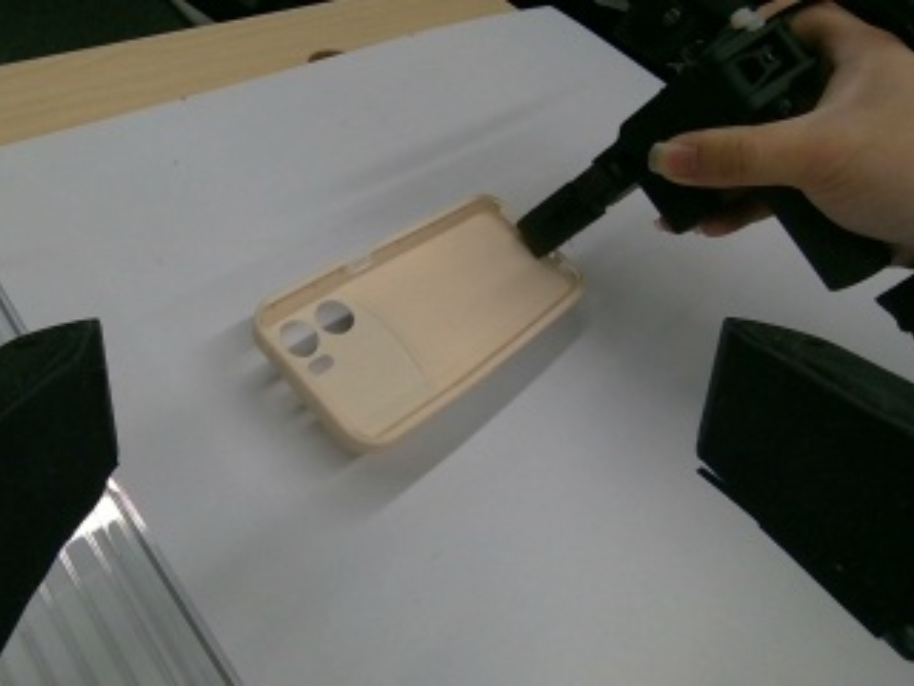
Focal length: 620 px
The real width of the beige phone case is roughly 8.1 centimeters.
